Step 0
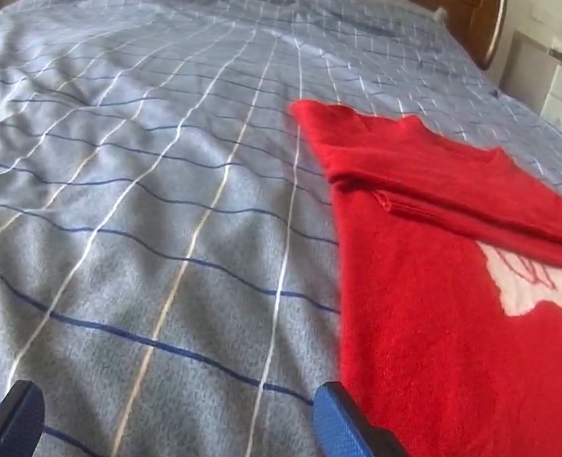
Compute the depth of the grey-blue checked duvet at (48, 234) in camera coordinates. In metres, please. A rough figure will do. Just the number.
0.18
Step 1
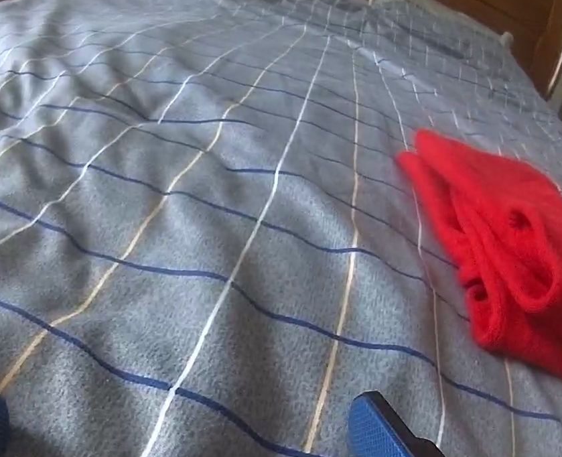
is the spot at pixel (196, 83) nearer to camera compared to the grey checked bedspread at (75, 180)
No.
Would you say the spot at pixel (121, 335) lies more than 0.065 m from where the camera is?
Yes.
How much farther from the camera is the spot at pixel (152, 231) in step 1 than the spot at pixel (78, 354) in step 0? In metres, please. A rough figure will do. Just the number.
0.04
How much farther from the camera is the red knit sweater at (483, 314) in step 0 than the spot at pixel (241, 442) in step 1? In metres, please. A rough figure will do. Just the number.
0.11
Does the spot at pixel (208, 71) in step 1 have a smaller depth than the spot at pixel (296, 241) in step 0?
No.
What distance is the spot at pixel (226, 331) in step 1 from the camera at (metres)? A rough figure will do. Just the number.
0.14
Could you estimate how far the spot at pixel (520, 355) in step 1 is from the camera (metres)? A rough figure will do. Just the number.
0.18
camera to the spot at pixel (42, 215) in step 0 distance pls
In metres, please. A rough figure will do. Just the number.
0.20
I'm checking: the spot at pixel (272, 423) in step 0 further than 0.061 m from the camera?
Yes.
